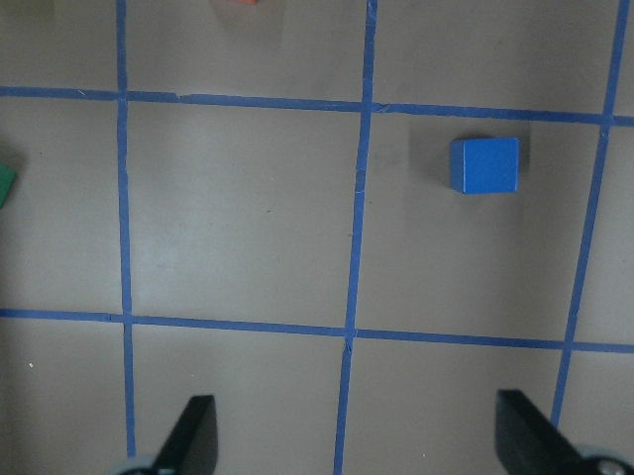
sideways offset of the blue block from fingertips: 0.135 m to the right.
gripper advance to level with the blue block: 0.264 m.
